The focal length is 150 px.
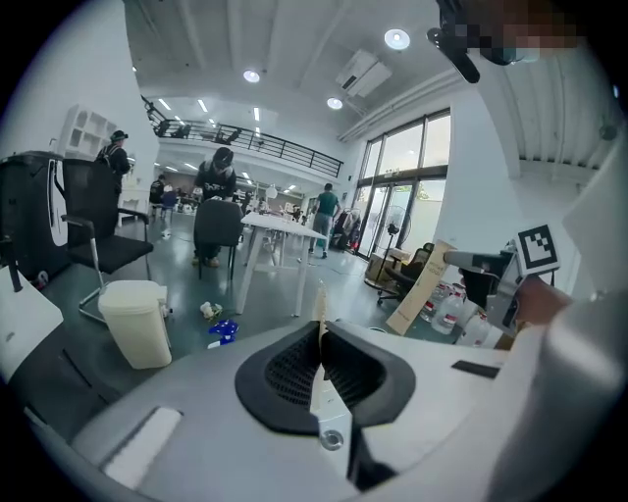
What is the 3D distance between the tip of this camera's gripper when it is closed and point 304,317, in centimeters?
126.6

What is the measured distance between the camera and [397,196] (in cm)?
347.9

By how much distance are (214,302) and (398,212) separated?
3.929 meters

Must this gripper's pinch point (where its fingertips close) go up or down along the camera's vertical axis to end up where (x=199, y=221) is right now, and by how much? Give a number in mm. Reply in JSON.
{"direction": "up", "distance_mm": 296}

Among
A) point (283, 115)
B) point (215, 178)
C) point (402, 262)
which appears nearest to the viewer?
point (215, 178)

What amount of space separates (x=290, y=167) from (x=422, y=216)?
15.111 feet

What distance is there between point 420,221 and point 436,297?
195.0 cm

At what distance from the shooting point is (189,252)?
1.730m

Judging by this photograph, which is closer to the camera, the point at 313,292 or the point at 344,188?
the point at 313,292

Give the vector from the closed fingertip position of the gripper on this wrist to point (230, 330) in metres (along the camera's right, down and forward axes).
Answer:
(-0.152, 0.083, 0.101)

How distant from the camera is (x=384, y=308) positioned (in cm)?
173.2

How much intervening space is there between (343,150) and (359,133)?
105.4 cm

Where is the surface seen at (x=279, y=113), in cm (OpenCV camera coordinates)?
(-140.6, -524.0, 440.8)

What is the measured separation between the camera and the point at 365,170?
4.885 m

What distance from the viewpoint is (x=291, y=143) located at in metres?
4.872

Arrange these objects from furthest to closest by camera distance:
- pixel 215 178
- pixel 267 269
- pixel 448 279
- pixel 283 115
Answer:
pixel 283 115, pixel 448 279, pixel 215 178, pixel 267 269

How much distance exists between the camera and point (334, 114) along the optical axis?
4.640 m

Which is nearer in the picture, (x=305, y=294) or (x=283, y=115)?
(x=305, y=294)

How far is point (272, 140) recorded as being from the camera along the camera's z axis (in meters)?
4.813

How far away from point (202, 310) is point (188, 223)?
3808 millimetres

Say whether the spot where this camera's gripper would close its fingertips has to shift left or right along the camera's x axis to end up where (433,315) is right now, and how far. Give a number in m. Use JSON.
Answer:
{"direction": "right", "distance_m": 1.458}

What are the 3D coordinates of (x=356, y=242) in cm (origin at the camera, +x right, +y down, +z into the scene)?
(128.4, -22.5, 458.4)

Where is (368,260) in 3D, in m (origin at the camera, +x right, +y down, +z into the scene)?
(1.508, 0.303, 4.128)

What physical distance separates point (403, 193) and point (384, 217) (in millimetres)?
810

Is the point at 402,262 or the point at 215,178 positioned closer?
the point at 215,178

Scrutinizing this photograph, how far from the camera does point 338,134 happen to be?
17.340ft

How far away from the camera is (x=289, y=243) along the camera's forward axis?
4.017 m
